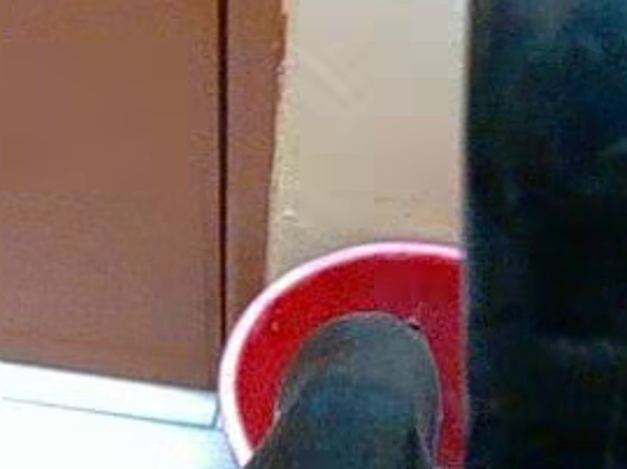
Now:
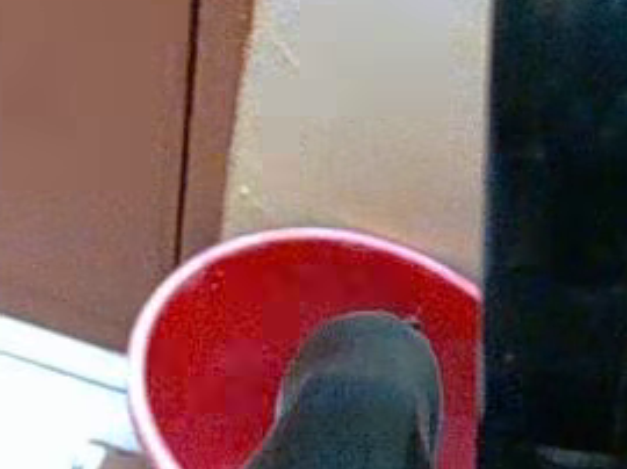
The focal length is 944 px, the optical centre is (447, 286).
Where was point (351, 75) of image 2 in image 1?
[390, 84]
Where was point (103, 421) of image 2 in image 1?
[170, 455]
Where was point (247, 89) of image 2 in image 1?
[284, 112]
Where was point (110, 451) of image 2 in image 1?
out of view
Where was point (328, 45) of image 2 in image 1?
[364, 58]
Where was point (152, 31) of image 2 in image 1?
[182, 69]
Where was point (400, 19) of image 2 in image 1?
[436, 23]
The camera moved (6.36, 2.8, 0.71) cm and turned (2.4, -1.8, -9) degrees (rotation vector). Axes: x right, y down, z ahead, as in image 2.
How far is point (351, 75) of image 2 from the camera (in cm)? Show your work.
In image 1: (390, 84)
Lens distortion: small
Without the rotation = (390, 84) rotated by (-2.4, 1.8, 9) degrees = (449, 121)
Shift in x = 449 − 351 = 98 px
Pixels from centre = 449 − 447 = 2 px
Depth = (focal length × move right − pixels from centre × move ahead) / shift = (944 × 6.36 − 2 × 0.71) / 98 = (6003.84 − 1.42) / 98 = 6002.42 / 98 = 61.2 cm
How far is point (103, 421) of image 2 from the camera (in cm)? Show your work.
In image 1: (170, 455)
Lens distortion: small
Without the rotation = (170, 455) rotated by (-2.4, 1.8, 9) degrees = (174, 451)
Shift in x = 174 − 103 = 71 px
Pixels from centre = 174 − 447 = -273 px
Depth = (focal length × move right − pixels from centre × move ahead) / shift = (944 × 6.36 − (-273) × 0.71) / 71 = (6003.84 − (-193.83)) / 71 = 6197.67 / 71 = 87.3 cm
